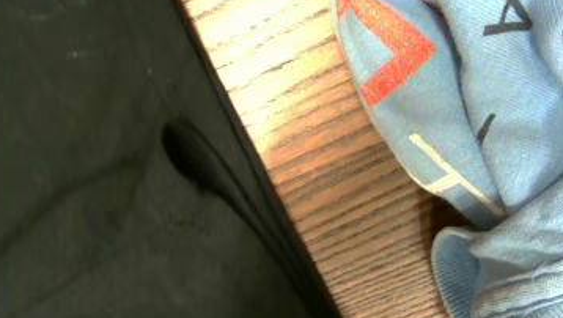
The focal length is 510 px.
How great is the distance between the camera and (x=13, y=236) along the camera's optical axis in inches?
7.94

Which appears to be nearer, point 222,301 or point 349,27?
point 349,27

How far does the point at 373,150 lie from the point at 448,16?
7.0 centimetres

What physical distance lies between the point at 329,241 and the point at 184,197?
0.057 metres

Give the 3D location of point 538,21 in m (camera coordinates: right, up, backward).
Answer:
(0.056, 0.030, -0.120)

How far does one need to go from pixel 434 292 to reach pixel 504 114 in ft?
0.281

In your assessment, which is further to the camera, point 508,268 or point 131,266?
point 131,266

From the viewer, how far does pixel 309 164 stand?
18.6 cm

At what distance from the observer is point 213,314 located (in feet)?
0.658

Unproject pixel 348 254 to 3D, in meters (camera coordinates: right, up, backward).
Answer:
(0.024, -0.035, -0.191)

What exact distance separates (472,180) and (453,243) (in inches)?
1.36

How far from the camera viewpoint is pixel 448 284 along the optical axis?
177 millimetres

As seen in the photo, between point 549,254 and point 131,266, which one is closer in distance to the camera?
point 549,254

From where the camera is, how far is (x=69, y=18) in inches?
7.20

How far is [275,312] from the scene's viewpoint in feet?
0.651

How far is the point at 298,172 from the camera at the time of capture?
0.614ft

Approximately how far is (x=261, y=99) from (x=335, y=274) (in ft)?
0.232

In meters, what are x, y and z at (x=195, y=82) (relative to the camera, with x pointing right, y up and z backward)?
(-0.031, 0.027, -0.184)

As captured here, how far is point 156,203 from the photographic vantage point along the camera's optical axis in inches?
7.63

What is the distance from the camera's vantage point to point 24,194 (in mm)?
198

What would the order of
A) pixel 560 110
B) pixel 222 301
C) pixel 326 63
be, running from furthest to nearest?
pixel 222 301 > pixel 326 63 > pixel 560 110

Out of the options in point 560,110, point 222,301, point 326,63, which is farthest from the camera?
point 222,301

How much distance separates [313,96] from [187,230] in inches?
2.74
